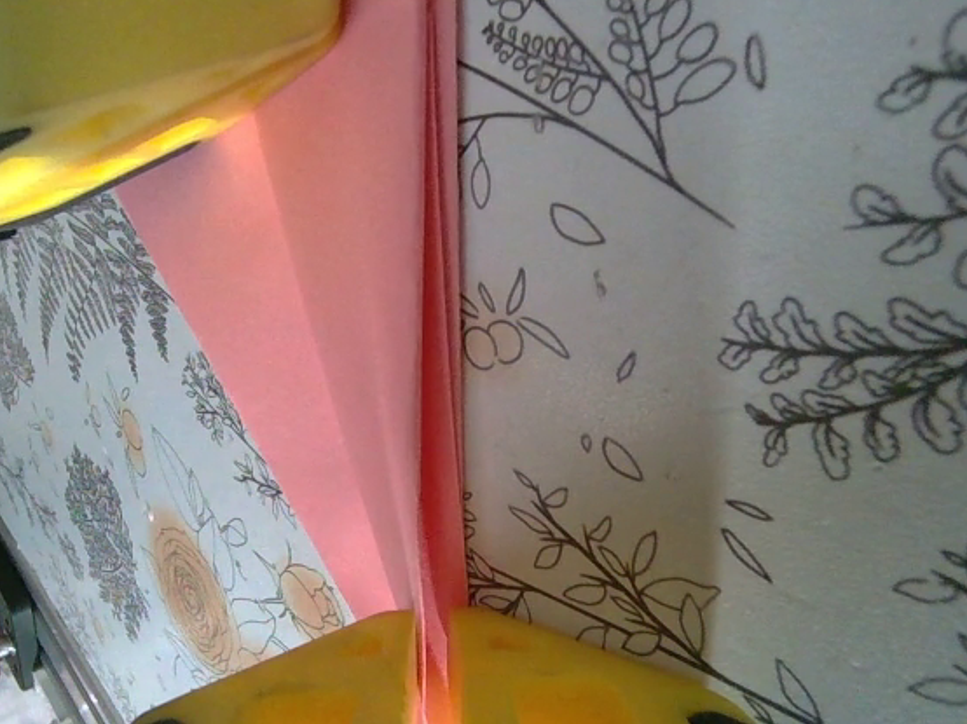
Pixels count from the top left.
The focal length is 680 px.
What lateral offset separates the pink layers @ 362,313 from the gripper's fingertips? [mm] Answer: 10 millimetres to the left to line up with the pink layers @ 362,313.
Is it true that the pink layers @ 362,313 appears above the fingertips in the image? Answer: Yes.
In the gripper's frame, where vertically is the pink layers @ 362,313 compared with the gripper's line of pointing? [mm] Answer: It's 42 millimetres up.
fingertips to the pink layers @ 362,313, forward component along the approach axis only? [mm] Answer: 15 millimetres along the approach axis.
